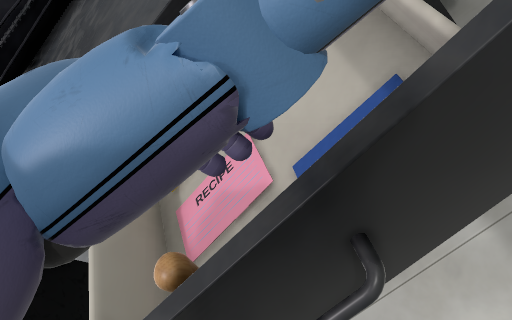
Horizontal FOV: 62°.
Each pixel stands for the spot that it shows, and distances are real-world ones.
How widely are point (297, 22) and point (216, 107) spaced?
0.02 meters

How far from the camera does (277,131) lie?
0.41 meters

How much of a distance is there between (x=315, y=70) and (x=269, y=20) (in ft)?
0.04

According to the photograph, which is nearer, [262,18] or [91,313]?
[262,18]

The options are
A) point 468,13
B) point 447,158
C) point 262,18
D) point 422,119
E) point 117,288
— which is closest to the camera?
point 262,18

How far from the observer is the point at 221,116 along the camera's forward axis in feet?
0.22

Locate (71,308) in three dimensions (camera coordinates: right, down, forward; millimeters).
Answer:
(-546, 439, 1256)

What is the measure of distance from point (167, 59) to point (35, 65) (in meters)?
0.65

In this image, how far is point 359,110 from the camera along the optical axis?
1.072ft

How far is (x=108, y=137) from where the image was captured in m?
0.07

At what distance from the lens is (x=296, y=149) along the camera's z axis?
1.258ft

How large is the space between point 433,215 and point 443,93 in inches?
3.75

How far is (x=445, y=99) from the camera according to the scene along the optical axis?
0.19m

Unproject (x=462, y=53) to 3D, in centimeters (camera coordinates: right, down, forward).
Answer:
(8.6, -4.4, 17.6)

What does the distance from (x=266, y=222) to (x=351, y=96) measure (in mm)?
181

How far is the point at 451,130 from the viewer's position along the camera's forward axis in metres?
0.20

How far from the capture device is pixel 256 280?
24.4 centimetres

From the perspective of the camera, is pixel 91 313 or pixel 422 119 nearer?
pixel 422 119

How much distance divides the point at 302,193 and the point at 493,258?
28.90 inches

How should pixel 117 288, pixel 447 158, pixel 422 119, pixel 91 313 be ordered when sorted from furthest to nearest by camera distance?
pixel 117 288 > pixel 91 313 > pixel 447 158 > pixel 422 119

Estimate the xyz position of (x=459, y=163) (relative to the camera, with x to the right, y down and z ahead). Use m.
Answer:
(0.107, 0.002, 0.222)

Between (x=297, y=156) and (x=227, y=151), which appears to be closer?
(x=227, y=151)

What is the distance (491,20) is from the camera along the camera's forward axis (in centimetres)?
17.3
